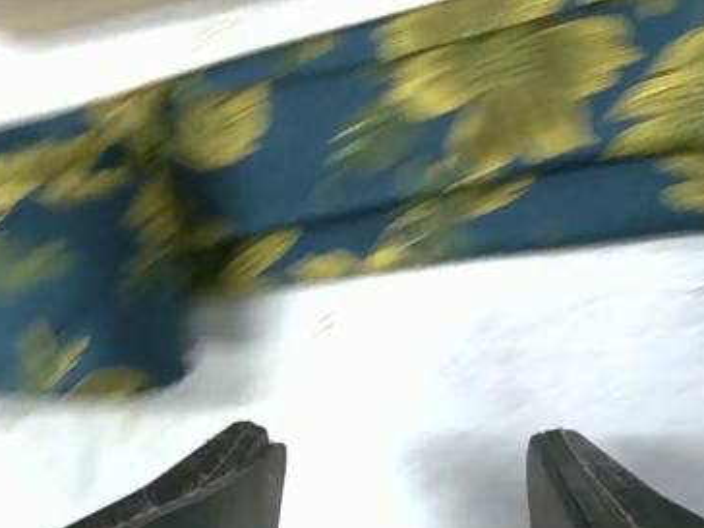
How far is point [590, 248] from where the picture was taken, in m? The z-distance from the camera to point [590, 248] is 0.175 meters.
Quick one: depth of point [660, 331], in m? The depth of point [660, 331] is 0.168 meters.
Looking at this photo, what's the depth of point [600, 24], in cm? From the lens, point [600, 24] is about 16.8 centimeters away.
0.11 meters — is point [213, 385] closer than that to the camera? nope
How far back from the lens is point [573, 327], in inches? Point [573, 327] has a depth from the camera of 6.9 inches.
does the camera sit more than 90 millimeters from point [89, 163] yep
